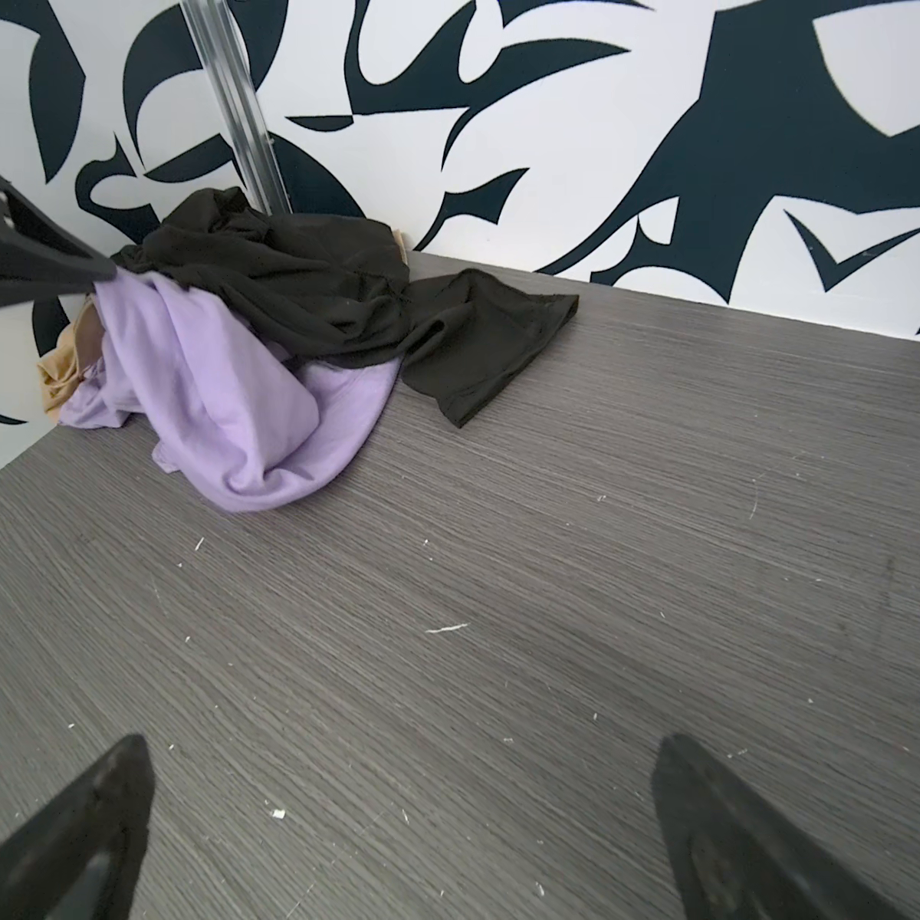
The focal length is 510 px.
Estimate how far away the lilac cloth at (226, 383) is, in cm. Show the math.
Physical size: about 10.6 cm
Edges: (191, 482), (247, 328)
Size in pixels = sqrt((247 - 191)^2 + (482 - 328)^2) = 164 px
Distance = focal length * physical size / size in pixels = 510 * 10.6 / 164 = 33.0 cm
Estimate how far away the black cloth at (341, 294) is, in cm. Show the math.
Physical size: about 35.4 cm
Edges: (159, 226), (527, 364)
Size in pixels = sqrt((527 - 159)^2 + (364 - 226)^2) = 393 px
Distance = focal length * physical size / size in pixels = 510 * 35.4 / 393 = 45.9 cm
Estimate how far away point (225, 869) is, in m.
0.24
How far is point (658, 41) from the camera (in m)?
0.36
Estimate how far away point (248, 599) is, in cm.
32.6
